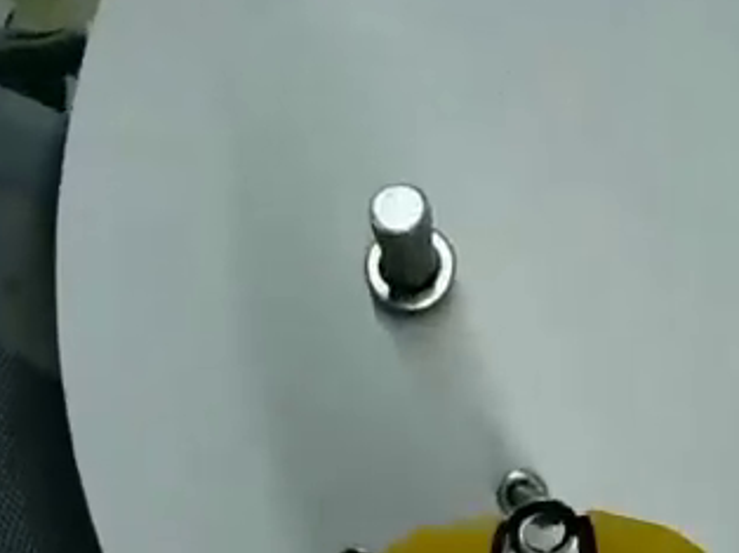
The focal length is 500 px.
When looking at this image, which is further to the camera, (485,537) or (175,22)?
(175,22)

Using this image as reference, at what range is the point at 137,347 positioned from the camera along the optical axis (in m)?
0.22

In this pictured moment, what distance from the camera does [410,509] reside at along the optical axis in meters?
0.18

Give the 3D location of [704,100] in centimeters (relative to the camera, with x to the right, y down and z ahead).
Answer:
(17.8, -10.4, 21.8)

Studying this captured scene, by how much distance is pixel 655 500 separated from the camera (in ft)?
0.53

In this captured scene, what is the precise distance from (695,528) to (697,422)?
0.155 feet

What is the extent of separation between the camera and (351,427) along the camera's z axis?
0.635ft

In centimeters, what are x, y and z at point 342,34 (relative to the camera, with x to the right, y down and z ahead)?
(-2.3, -13.7, 26.3)

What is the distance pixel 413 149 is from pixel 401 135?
0.01 meters

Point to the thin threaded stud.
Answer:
(518, 492)

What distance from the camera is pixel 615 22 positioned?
244 mm

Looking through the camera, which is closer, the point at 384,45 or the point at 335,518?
the point at 335,518

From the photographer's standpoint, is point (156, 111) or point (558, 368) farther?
point (156, 111)

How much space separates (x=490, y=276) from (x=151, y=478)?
17.9 cm

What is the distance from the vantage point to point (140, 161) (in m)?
0.26

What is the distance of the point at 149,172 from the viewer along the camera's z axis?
25.2cm

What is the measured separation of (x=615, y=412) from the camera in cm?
17.7

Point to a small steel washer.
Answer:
(544,535)

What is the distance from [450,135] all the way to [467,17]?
0.283 ft
